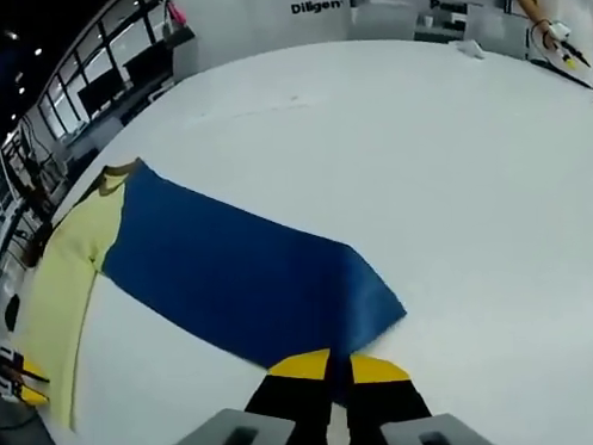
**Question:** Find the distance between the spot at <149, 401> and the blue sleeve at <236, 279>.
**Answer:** 0.13 m.

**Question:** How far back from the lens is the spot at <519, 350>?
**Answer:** 0.09 m.

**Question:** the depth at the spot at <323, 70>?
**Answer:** 0.48 m.

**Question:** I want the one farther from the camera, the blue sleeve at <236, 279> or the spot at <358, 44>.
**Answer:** The spot at <358, 44>.

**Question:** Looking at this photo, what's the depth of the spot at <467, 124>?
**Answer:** 0.25 m.

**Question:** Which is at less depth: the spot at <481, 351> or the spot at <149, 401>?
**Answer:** The spot at <481, 351>.

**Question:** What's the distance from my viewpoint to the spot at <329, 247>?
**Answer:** 0.18 m.

